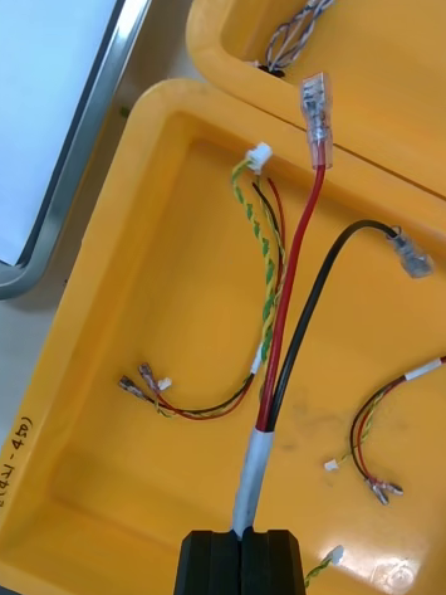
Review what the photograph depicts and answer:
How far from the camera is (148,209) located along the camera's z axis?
0.939 ft

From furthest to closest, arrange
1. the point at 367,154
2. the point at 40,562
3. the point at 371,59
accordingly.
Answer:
the point at 40,562 → the point at 371,59 → the point at 367,154

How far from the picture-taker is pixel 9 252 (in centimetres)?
32.2

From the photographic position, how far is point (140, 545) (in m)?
0.35

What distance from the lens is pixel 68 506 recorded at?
0.36 meters

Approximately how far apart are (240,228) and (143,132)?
9.2cm

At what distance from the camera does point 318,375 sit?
0.32 m

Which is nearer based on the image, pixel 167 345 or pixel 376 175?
pixel 376 175

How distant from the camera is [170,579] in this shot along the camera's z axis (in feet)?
1.11

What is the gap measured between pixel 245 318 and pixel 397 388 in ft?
0.35

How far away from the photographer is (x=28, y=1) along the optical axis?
288 millimetres

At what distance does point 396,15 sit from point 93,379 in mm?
286

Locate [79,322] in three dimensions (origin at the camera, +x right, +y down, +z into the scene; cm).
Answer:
(-7.4, 1.3, 25.9)

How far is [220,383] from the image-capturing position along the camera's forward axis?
32.7 cm

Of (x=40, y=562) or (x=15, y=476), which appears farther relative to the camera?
(x=40, y=562)

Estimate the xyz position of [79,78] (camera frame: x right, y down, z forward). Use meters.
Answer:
(-0.084, -0.128, 0.294)

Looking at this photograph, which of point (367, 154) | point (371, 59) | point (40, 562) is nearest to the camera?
point (367, 154)

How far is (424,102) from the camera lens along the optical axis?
0.28m

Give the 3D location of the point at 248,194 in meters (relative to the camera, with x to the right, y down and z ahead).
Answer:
(0.015, -0.062, 0.300)

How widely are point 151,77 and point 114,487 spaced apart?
27.2 cm

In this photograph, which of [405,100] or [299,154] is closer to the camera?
[299,154]

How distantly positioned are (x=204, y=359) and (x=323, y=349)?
0.254ft

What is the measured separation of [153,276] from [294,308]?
9.1cm
